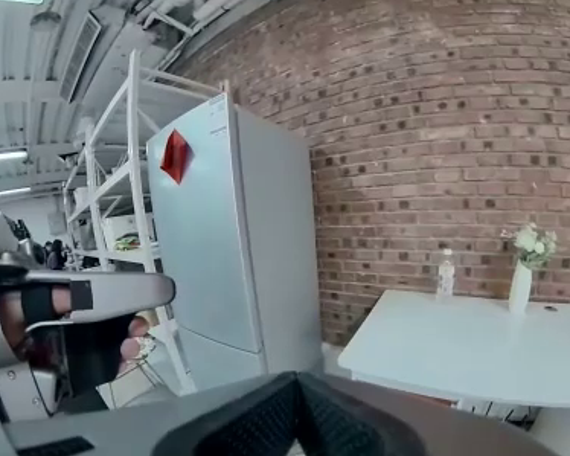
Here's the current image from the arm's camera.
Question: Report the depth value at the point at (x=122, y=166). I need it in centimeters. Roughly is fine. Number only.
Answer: 96

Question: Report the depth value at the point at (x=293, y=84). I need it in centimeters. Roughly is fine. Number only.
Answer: 116

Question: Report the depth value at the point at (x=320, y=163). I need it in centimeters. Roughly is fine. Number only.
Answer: 113

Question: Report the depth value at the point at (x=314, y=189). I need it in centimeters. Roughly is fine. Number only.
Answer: 116

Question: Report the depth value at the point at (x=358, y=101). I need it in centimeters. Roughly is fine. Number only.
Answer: 98

